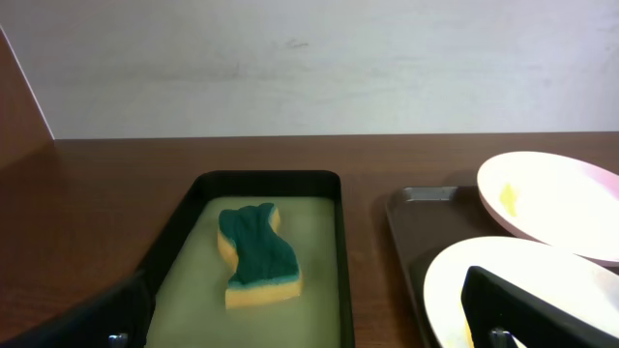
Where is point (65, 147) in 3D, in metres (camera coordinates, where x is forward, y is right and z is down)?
(0.607, -0.479, -0.053)

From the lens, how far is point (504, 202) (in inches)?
15.36

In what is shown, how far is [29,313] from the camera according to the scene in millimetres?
284

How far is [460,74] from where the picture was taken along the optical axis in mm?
562

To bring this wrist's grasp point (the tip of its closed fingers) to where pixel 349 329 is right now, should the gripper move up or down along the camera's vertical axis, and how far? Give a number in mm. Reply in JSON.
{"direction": "down", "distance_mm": 86}

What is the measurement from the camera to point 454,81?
0.568 meters

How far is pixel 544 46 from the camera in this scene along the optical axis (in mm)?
535

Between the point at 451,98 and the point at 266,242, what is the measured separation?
0.461 m

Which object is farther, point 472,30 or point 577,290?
point 472,30

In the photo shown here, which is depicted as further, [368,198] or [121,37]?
[121,37]

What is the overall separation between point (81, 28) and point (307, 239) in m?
0.534

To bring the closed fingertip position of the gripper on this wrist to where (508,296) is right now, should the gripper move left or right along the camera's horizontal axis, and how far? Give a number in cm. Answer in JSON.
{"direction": "right", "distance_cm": 4.8}

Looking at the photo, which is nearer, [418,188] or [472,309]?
[472,309]

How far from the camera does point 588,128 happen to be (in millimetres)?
610

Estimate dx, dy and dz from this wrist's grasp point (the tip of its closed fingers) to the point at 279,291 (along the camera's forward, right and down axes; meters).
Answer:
(0.181, -0.027, 0.069)

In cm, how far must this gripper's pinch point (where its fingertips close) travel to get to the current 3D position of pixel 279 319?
19.8

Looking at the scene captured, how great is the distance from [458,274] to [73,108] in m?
0.714

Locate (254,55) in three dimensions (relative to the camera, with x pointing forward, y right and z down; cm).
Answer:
(55.1, -9.8, -21.0)

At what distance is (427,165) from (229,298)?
368 mm

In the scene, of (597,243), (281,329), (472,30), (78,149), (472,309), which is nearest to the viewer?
(472,309)

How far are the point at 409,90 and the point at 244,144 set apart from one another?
0.323 m

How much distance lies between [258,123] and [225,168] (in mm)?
142

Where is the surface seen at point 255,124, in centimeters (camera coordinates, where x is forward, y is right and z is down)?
(61.6, -10.7, -9.9)

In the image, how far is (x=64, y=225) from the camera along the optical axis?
1.295 feet

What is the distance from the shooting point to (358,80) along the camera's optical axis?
571mm

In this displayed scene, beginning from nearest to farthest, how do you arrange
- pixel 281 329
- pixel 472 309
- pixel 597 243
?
1. pixel 472 309
2. pixel 281 329
3. pixel 597 243

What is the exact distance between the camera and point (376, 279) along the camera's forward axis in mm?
307
